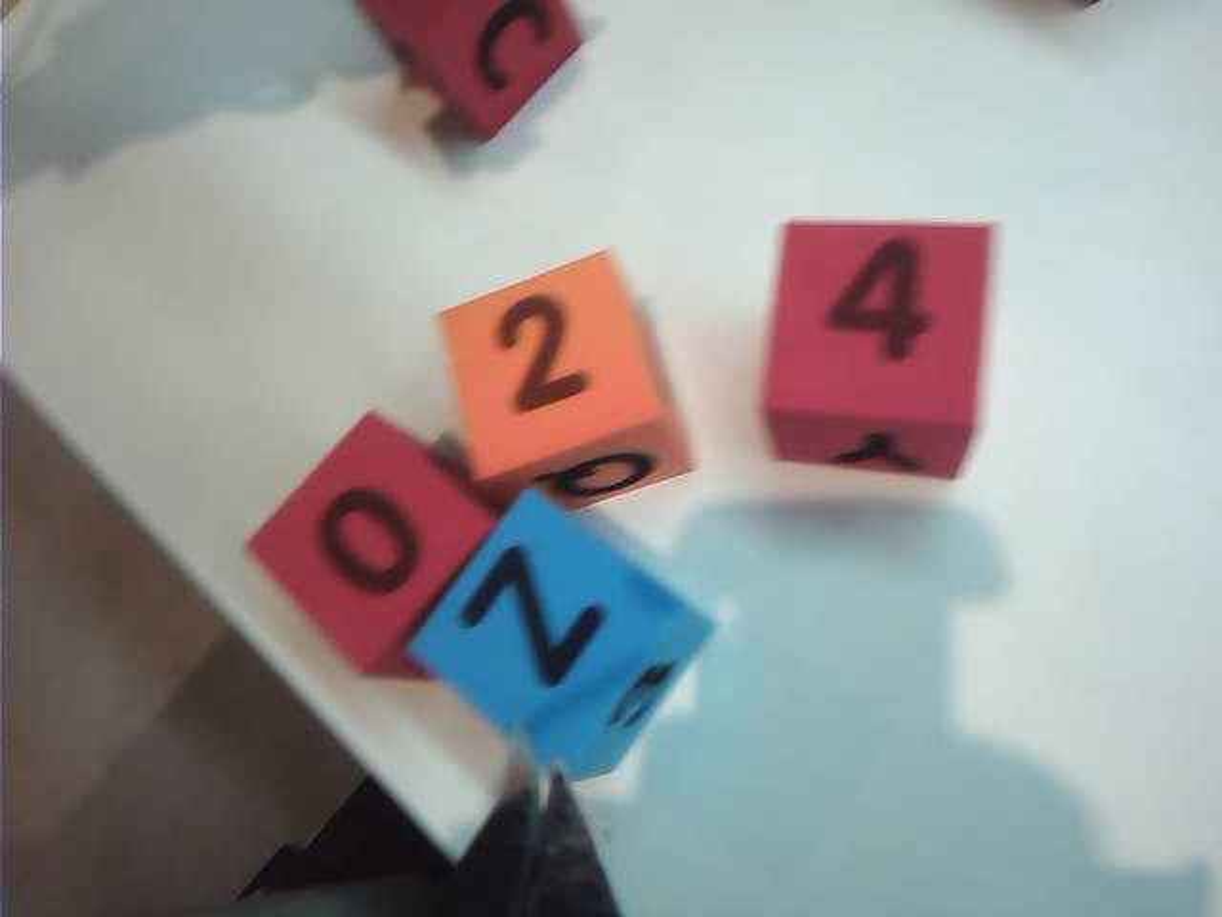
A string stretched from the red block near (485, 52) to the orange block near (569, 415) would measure fourteen centimetres.
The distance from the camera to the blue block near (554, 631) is twenty centimetres.
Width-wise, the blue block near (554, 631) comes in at six centimetres.
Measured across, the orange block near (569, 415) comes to five centimetres.
